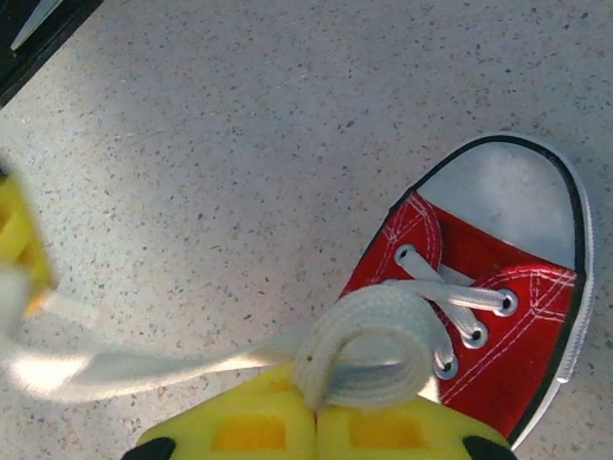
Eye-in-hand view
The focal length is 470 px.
**Question:** Where along the depth axis is the spot at column 18, row 209, counting from the camera?
**Answer:** Approximately 12.3 centimetres.

**Question:** Estimate depth: the spot at column 107, row 280.
**Answer:** 28.5 centimetres, roughly.

**Question:** How much extra depth does the spot at column 215, row 214 have over the spot at column 370, row 376?
**Answer:** Roughly 20.1 centimetres farther from the camera.

**Question:** Check which of the spot at column 13, row 296 and the spot at column 368, row 322 is farther from the camera.
**Answer:** The spot at column 13, row 296 is the farther one.

